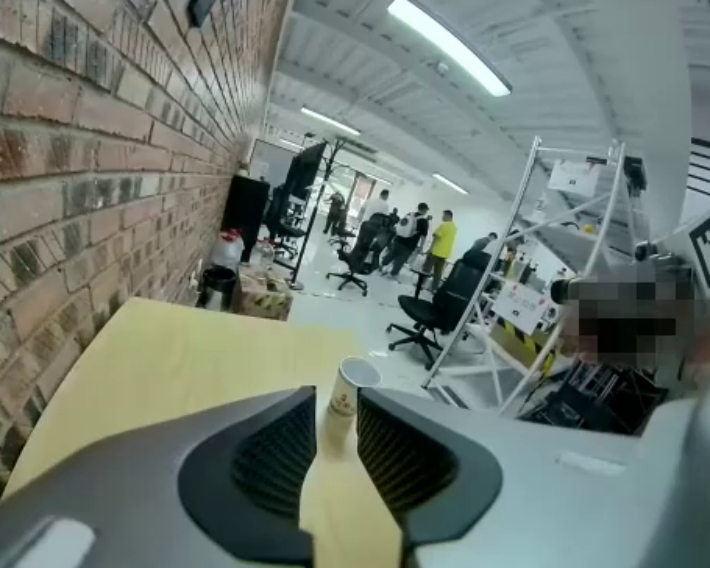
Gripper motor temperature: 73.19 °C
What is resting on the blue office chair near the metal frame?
The office chair near the metal frame is black, not blue, and nothing is clearly visible resting on it.

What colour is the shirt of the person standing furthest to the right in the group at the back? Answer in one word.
Yellow

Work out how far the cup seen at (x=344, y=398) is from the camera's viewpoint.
About 0.38 metres.

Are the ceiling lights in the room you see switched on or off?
The ceiling lights are switched on.

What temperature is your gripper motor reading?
My gripper motor is reading 73.19 °C.

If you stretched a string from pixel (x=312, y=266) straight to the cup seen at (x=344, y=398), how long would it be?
About 3.32 metres.

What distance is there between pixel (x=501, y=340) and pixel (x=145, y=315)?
About 1.81 metres.

